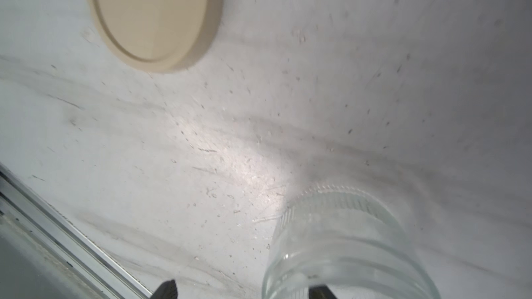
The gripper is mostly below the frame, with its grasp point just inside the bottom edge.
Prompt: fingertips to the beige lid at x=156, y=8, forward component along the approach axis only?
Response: about 0.086 meters

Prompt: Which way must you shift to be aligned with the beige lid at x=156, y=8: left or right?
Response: left

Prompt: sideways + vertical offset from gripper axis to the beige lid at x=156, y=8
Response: 0.048 meters left, 0.106 meters up

